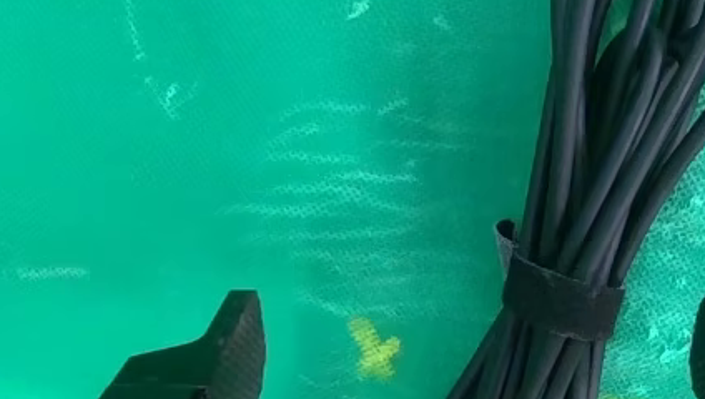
Input: Who's closer to the camera, the spot at 501,165 or the spot at 577,278?
Output: the spot at 577,278
Input: In terms of depth, which comes first from the camera: the spot at 602,117 or the spot at 138,92?
Output: the spot at 602,117
Input: Compute the depth of the spot at 195,55 in camera coordinates. Use centimetres.
Output: 17.6 centimetres
Input: From this vantage point, how far off is the spot at 383,373? Use centimetres.
Output: 18.0 centimetres
Input: Compute the depth of the spot at 19,47 in camera coordinates. Use centimetres.
Output: 18.4 centimetres
Input: Let me check the distance from the spot at 19,47 to the spot at 138,92. Use centimetres.
Output: 3.0 centimetres
